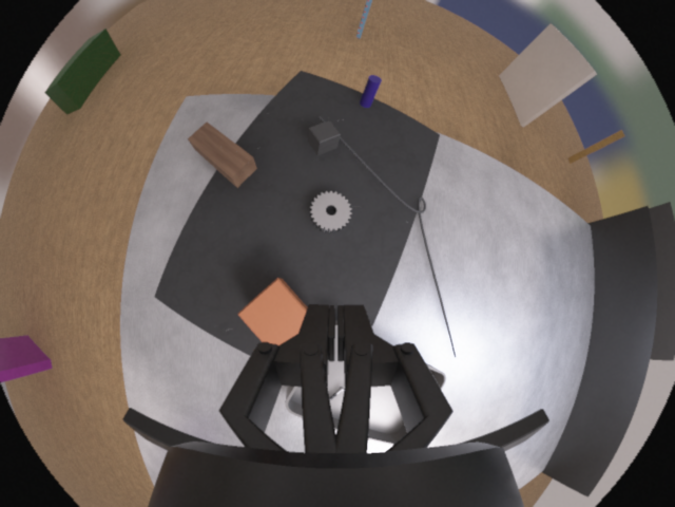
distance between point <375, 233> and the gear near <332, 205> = 6.3 cm
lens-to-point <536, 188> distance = 34.9 cm
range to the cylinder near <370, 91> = 25.7 cm
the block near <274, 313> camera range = 18.7 cm
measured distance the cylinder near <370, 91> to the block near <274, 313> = 30.6 cm
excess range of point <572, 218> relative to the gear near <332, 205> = 13.2 cm
